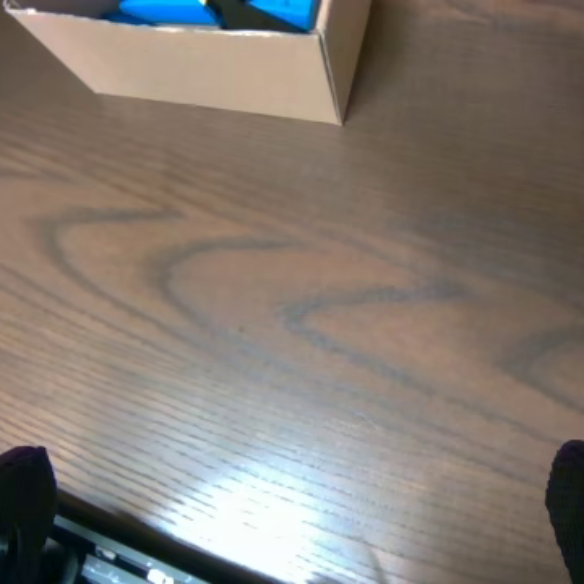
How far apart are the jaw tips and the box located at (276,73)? 0.260 metres
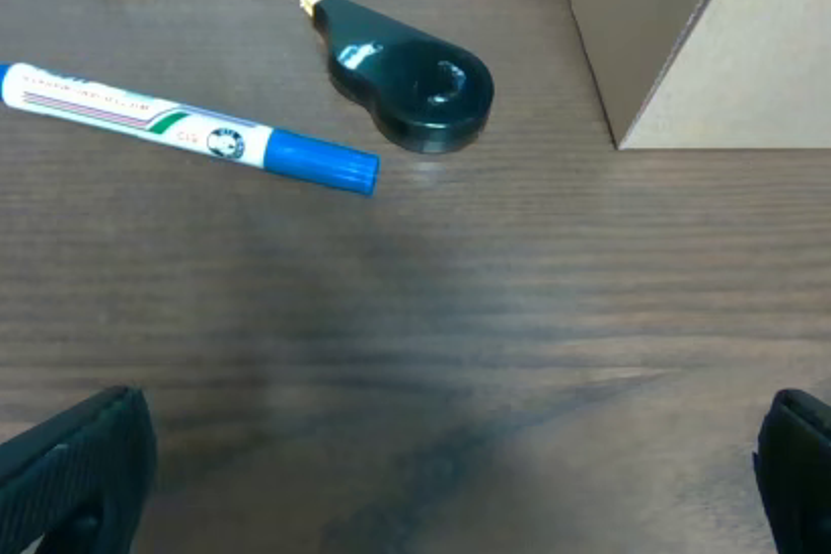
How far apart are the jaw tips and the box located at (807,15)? 0.185 metres
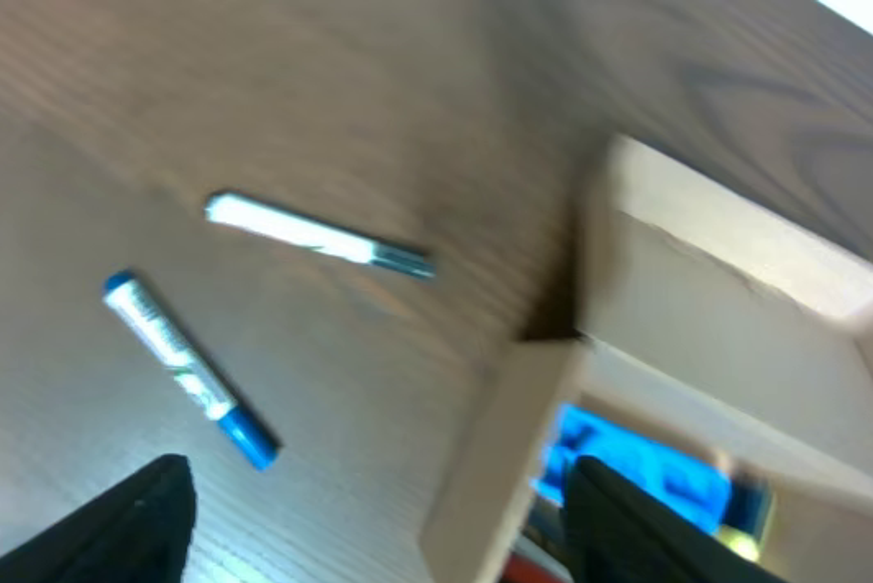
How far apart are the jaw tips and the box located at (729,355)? 0.245 metres
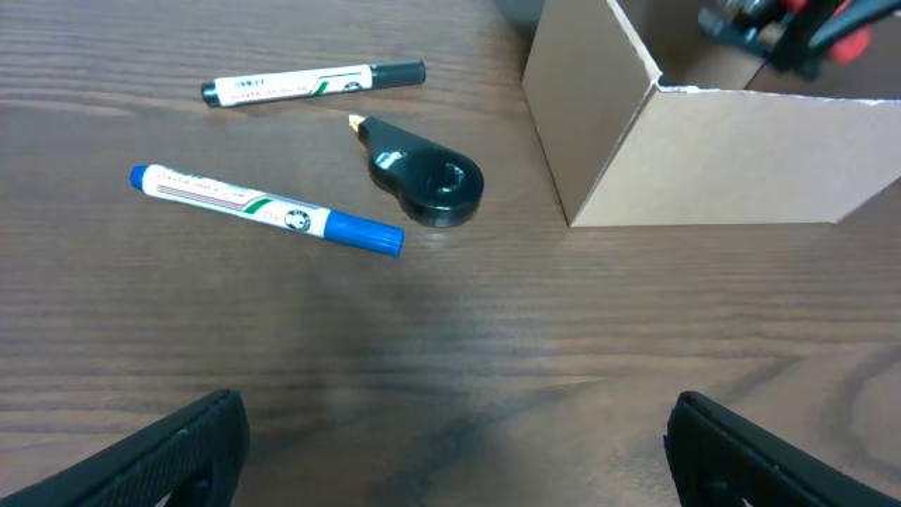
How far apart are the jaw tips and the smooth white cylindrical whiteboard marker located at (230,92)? 0.253 metres
